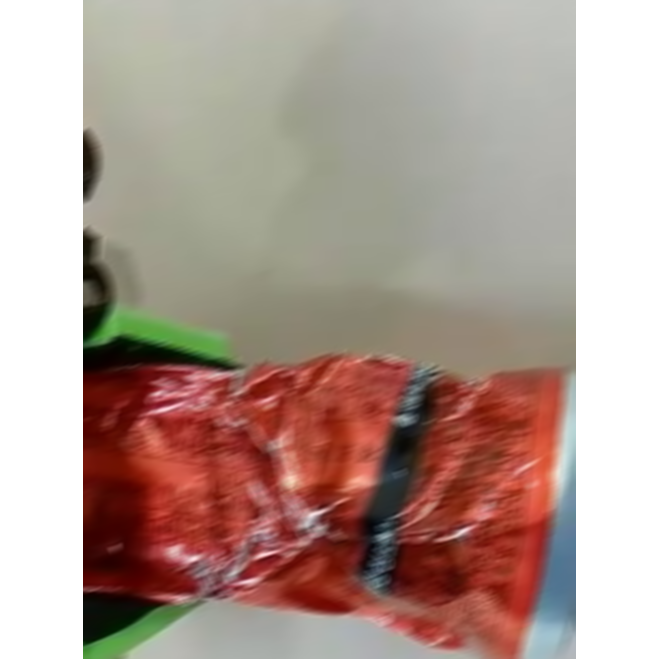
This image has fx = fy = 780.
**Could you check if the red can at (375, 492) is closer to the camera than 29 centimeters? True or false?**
true

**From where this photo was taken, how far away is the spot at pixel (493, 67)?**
It's 14.7 centimeters away.

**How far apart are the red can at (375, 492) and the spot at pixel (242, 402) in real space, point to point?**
The distance is about 2.7 centimeters.

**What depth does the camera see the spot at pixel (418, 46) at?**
Its depth is about 15.2 centimeters.

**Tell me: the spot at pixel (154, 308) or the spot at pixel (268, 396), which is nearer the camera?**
The nearer one is the spot at pixel (268, 396).

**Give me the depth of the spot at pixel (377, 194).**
That's 15.6 centimeters.

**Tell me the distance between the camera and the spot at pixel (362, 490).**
I'd say 11.9 centimeters.

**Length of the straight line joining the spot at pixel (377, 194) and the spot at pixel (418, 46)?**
About 3.2 centimeters.

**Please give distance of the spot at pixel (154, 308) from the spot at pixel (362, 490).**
Roughly 7.6 centimeters.

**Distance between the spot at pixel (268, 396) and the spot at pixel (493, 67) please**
I get 7.9 centimeters.

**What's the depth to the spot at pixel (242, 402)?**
12.7 centimeters.

